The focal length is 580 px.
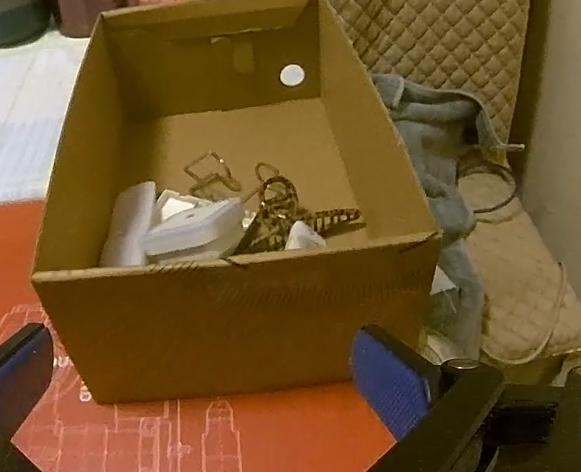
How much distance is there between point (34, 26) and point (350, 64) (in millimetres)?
529

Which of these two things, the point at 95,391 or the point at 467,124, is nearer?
the point at 95,391

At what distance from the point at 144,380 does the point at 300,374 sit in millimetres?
98

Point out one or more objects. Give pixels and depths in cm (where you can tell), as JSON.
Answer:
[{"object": "white block", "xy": [130, 227]}, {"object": "white flat case", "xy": [196, 227], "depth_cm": 39.8}, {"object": "cardboard box", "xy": [236, 324], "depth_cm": 31.8}, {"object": "patterned hair clip", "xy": [283, 212], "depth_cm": 45.8}]

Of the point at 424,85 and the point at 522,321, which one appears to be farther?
the point at 424,85

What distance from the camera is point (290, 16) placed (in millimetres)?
535

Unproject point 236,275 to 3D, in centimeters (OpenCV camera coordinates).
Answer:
(-2.7, 1.9, 29.1)

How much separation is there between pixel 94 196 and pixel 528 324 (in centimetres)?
63.9

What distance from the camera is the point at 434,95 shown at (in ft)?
2.96

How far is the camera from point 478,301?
78.5cm

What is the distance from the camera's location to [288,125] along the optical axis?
580mm

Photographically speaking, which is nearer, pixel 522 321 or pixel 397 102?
pixel 522 321

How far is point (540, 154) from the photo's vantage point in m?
1.04

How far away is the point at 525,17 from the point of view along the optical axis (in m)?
0.87

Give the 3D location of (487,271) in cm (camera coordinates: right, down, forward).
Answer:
(30.3, 5.6, 86.6)

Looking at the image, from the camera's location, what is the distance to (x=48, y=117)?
24.11 inches

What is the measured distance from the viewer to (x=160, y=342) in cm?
32.3

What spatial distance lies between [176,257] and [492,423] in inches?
13.32
